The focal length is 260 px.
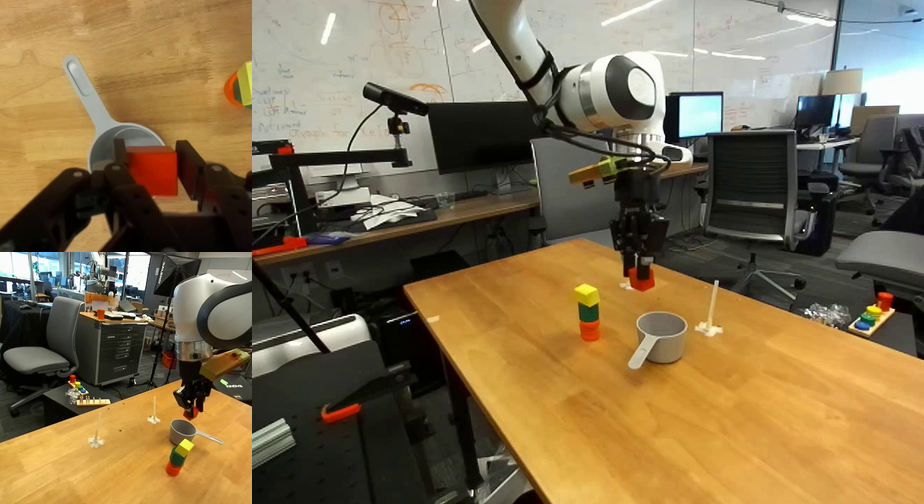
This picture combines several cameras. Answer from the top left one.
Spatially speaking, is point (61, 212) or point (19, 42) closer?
point (61, 212)

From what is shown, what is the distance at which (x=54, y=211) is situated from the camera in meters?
0.093

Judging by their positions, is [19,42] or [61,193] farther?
[19,42]

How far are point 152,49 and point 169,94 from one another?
5.6 centimetres

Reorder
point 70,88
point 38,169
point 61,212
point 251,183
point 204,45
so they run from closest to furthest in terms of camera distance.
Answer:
point 61,212 → point 251,183 → point 204,45 → point 70,88 → point 38,169

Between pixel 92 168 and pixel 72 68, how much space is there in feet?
0.348

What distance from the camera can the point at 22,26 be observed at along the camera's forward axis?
0.320m

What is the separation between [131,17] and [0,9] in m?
0.172

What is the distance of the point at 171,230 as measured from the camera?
0.078 m

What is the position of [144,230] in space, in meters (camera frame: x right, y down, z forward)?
(0.005, 0.032, 0.078)

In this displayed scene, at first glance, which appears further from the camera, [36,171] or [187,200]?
[36,171]

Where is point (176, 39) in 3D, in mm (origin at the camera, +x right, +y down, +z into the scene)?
(57, -98, 298)

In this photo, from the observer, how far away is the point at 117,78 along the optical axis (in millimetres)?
313

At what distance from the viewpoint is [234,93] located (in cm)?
25.3

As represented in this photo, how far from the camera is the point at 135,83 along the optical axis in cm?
31.1

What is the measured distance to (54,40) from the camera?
1.040 ft

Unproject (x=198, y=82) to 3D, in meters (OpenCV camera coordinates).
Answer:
(0.082, -0.049, 0.301)

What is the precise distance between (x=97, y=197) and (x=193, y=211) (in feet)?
0.787

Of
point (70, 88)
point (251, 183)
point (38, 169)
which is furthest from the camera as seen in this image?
point (38, 169)

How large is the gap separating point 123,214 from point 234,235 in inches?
1.39

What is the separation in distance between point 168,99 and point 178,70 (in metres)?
0.035

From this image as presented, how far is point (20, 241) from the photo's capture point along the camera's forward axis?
0.257ft

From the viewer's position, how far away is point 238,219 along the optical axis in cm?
8.8
